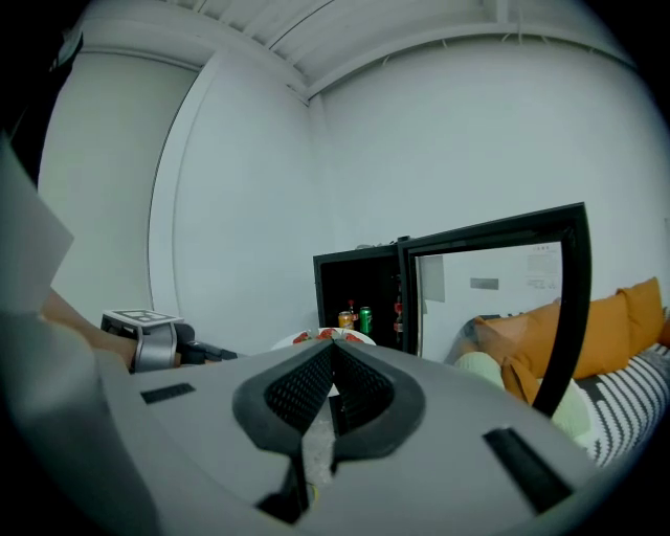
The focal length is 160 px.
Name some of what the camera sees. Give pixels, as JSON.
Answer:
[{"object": "plate", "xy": [287, 342]}]

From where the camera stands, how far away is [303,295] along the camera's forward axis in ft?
2.95

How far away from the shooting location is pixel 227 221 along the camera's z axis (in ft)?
2.08

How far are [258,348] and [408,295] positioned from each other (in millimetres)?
730

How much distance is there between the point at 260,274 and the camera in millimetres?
734

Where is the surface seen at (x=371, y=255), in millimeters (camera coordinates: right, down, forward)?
(111, -29, 499)

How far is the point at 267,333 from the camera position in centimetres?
73.1

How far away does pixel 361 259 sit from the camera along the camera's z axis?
52.4 centimetres

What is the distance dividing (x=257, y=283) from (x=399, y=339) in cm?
68.7

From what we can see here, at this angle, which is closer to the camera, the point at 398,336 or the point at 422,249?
the point at 422,249

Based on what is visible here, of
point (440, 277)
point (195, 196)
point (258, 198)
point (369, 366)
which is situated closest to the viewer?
point (369, 366)

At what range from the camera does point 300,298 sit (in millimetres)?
885

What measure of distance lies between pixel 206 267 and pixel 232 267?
0.379 feet

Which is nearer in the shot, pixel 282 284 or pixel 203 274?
pixel 203 274

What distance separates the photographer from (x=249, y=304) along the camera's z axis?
2.251ft

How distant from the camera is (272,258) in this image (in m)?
0.79

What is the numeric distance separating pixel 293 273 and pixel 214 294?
0.41 meters

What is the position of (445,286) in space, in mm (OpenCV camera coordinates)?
(256, 50, 328)
